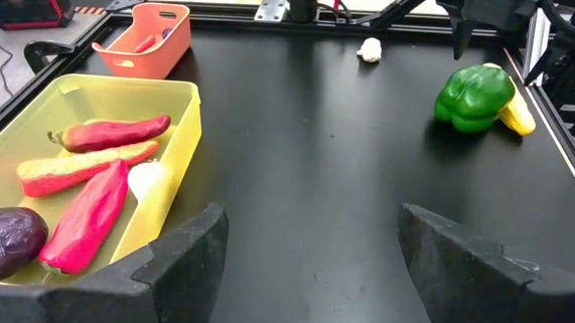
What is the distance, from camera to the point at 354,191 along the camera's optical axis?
365 mm

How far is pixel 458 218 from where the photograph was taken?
1.121ft

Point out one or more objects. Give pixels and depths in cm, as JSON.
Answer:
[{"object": "purple beet", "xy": [0, 240], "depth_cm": 27.1}, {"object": "pepper", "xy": [474, 98], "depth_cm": 38.4}]

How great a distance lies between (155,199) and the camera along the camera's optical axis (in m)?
0.31

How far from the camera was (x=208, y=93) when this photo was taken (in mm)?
483

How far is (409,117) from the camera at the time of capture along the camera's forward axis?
1.456ft

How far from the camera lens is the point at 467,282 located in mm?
72

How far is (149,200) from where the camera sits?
0.976 ft

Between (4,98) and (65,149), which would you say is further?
(4,98)

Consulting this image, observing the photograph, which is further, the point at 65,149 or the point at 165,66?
the point at 165,66

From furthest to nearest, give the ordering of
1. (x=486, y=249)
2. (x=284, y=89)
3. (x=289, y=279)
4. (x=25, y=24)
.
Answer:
1. (x=25, y=24)
2. (x=284, y=89)
3. (x=289, y=279)
4. (x=486, y=249)

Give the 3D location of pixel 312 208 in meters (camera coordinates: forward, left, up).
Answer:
(0.351, -0.027, -0.051)

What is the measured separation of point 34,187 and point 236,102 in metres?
0.26

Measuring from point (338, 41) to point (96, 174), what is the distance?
434 mm

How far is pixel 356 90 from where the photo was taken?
1.590ft

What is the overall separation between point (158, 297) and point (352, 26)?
599 millimetres

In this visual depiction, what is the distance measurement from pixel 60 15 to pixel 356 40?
2.77 m

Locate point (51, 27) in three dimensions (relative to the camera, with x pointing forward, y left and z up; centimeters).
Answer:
(248.7, 183.2, 104.1)
